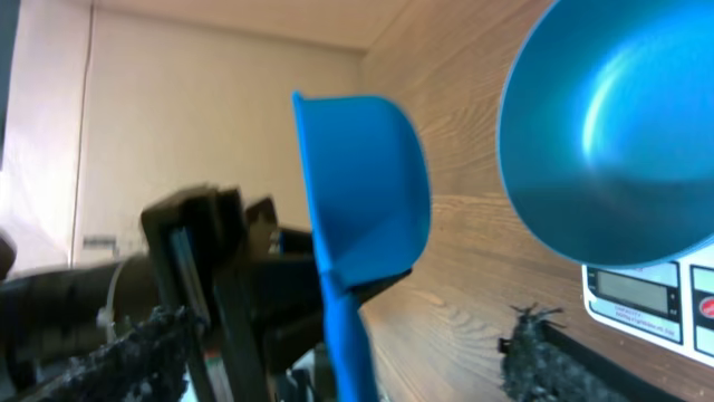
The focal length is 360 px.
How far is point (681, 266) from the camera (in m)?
0.232
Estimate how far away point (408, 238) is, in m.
0.130
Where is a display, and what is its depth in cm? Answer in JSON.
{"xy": [638, 292], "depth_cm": 26.0}
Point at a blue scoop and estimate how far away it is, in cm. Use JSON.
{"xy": [360, 150], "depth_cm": 12.6}
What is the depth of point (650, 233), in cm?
21.8
